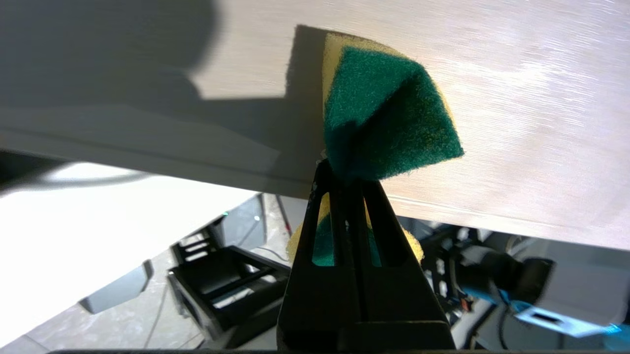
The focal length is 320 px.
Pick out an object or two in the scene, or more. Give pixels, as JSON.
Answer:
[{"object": "sponge", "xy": [389, 113]}]

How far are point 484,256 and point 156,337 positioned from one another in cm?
132.1

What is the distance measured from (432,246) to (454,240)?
0.045 metres

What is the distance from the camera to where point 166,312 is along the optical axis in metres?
1.318

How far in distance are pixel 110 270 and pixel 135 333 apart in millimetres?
1272

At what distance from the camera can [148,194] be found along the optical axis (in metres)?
0.245

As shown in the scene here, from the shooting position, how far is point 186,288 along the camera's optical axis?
2.043ft

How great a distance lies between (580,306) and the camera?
1.372ft

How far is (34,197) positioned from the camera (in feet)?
0.666

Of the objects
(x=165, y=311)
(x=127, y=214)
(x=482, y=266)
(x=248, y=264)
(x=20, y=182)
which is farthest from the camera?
(x=165, y=311)

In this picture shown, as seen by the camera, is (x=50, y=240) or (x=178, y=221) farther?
(x=178, y=221)

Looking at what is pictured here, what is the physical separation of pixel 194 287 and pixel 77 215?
1.477 ft

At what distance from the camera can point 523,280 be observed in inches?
19.04

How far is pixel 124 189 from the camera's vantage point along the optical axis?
0.765ft

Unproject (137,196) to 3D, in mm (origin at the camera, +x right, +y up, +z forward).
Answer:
(-134, -12, 241)

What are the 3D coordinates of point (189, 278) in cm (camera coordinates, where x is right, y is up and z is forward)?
(-25.8, -19.8, 65.4)

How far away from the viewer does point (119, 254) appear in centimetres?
24.9

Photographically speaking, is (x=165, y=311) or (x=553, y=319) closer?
(x=553, y=319)
